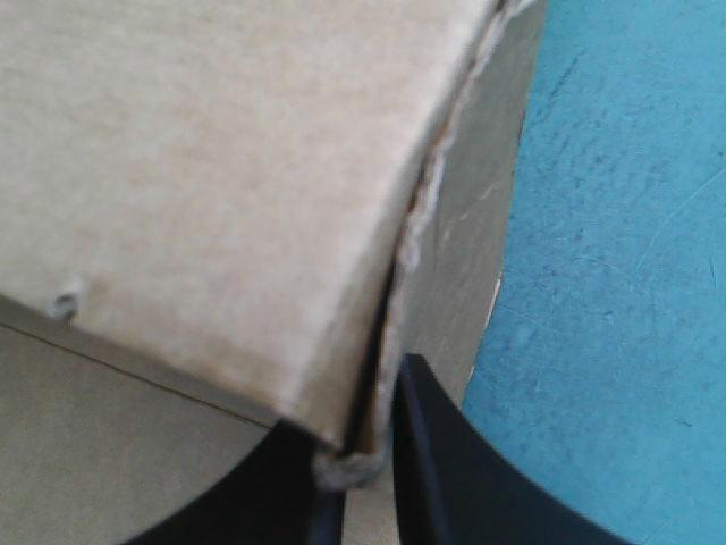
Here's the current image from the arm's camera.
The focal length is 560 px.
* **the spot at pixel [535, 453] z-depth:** 0.228 metres
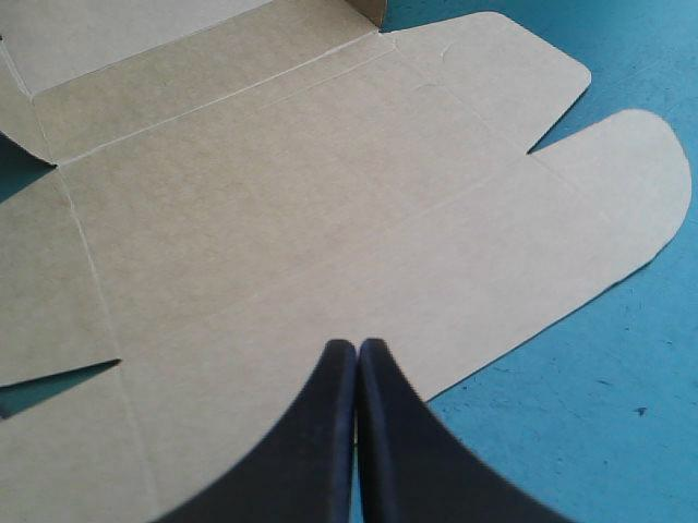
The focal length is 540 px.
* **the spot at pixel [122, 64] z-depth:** 0.454 metres
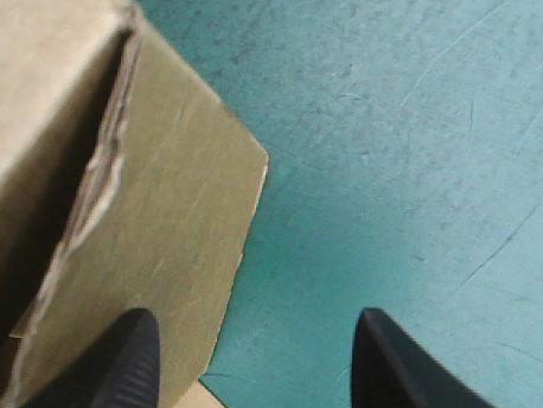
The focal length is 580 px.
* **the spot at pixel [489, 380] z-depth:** 0.254 metres
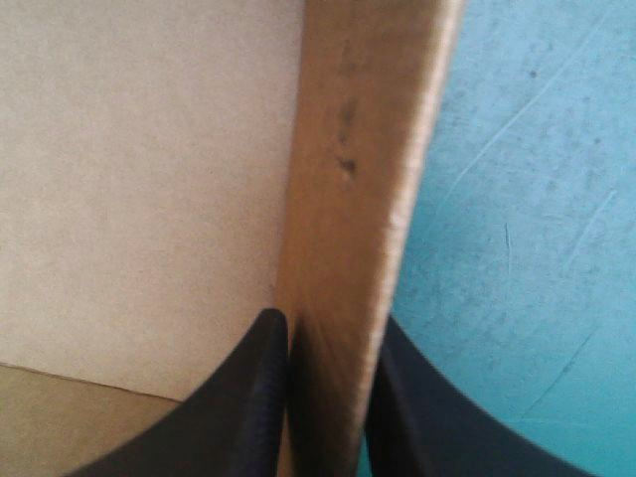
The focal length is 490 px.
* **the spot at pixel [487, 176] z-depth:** 0.168 metres
